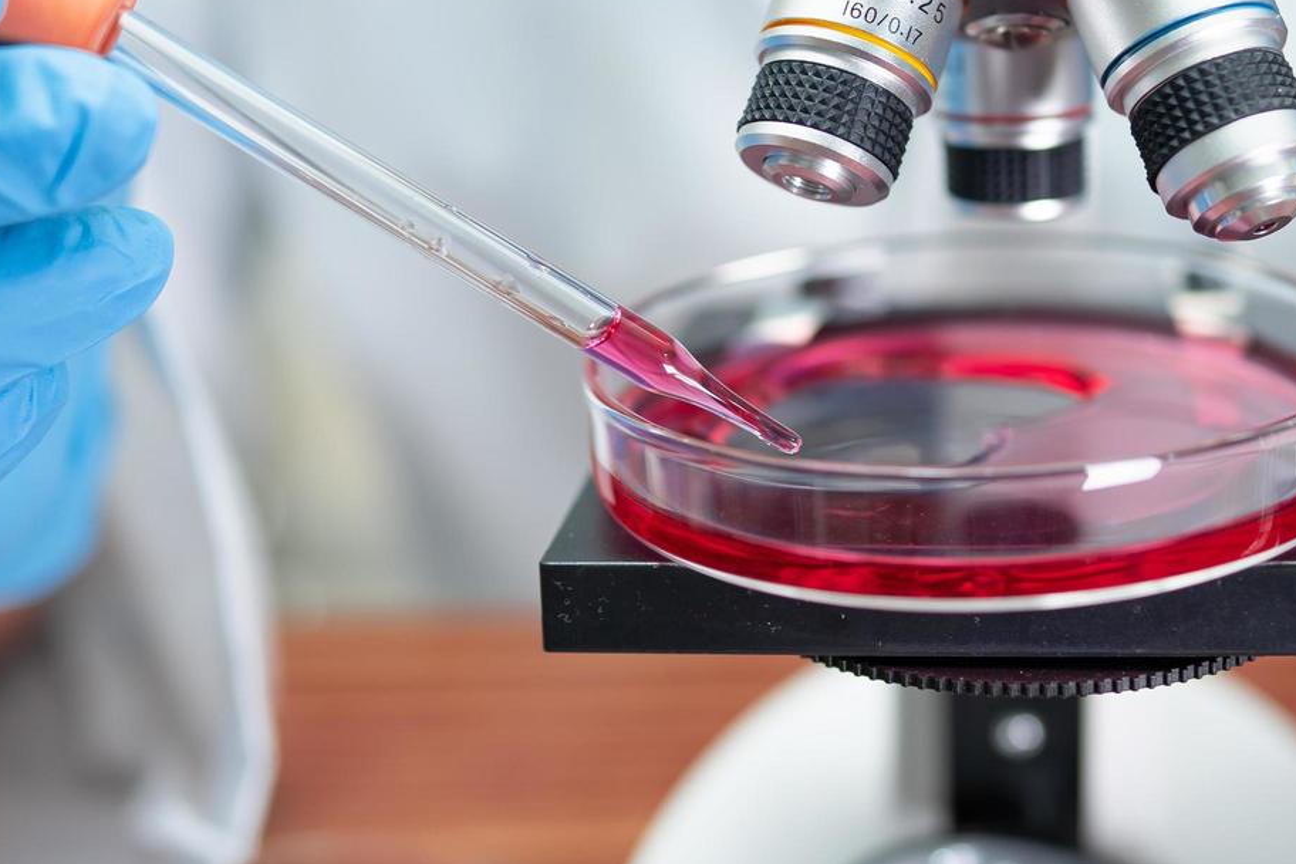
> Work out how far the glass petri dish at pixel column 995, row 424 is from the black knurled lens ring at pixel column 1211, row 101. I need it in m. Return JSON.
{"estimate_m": 0.072}
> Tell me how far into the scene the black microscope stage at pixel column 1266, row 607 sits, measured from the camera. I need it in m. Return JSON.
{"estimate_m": 0.276}
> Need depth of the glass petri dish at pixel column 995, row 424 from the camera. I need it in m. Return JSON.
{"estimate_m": 0.317}
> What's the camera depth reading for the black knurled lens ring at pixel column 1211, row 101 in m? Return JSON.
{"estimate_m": 0.256}
